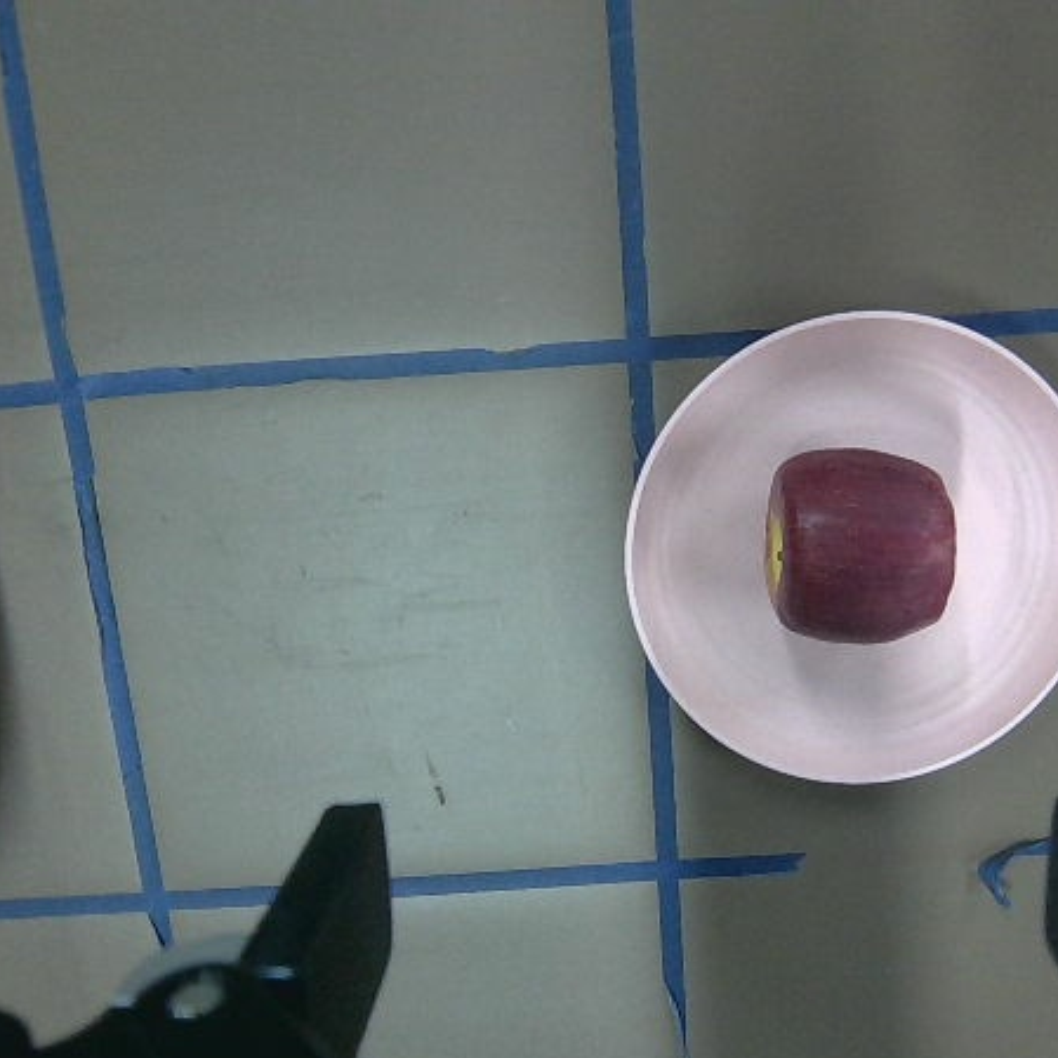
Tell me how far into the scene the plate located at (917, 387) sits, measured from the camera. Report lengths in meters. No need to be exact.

Somewhere near 0.46 meters.

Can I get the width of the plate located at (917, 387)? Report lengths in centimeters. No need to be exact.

Something like 20 centimeters.

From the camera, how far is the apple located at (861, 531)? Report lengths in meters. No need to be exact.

Close to 0.40 meters.

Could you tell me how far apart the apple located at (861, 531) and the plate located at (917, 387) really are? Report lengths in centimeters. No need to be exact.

The distance is about 9 centimeters.

